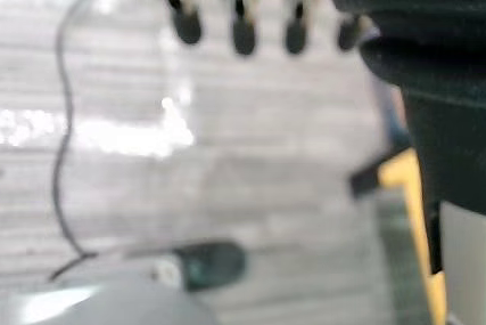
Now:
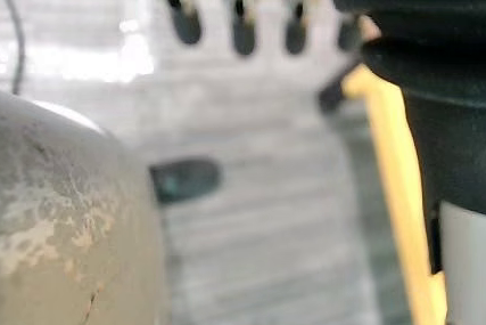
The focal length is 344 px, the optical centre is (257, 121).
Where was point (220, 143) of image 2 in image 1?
[248, 226]
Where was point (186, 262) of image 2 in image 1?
out of view
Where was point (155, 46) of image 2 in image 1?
[192, 121]
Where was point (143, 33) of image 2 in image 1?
[183, 109]
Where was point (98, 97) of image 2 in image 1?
[133, 171]
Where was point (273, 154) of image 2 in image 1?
[303, 242]
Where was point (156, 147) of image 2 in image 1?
[184, 227]
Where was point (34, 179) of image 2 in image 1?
moved
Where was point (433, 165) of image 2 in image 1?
on the gripper
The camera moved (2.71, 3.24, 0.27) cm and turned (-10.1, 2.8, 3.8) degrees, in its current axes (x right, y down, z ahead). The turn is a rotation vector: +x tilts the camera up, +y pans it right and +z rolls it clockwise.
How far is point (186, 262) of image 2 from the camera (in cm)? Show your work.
Match in image 1: out of view, so can't triangulate
Estimated depth ~ 48.6 cm
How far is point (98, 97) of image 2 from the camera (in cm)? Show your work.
Match in image 1: (133, 171)
Lens distortion: small
With the camera's turn undone = (133, 171) rotated by (10.1, -2.8, -3.8) degrees = (117, 119)
Disparity in y = 119 - 97 = 22 px
Pixels from centre = 119 - 121 = -2 px
Depth = (focal length * move down - pixels from centre * move ahead) / disparity = (344 * 3.24 - (-2) * 0.27) / 22 = (1114.56 - (-0.54)) / 22 = 1115.1 / 22 = 50.7 cm
